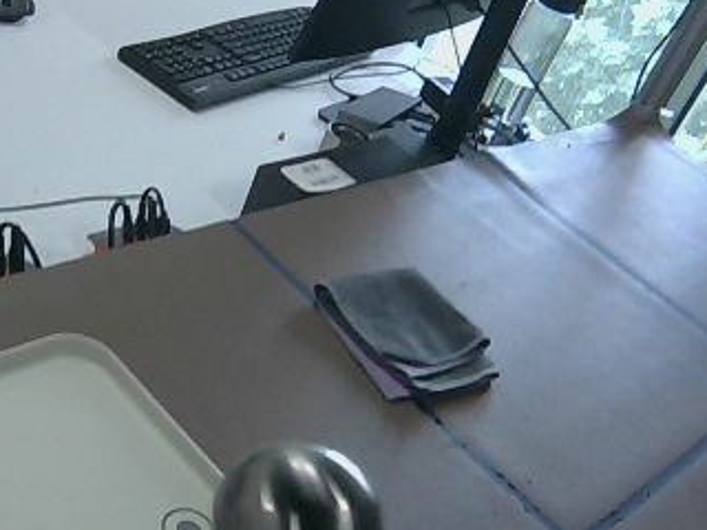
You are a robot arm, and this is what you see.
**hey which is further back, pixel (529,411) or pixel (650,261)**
Pixel (650,261)

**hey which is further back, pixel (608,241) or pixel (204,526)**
Pixel (608,241)

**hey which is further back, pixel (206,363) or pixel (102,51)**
Pixel (102,51)

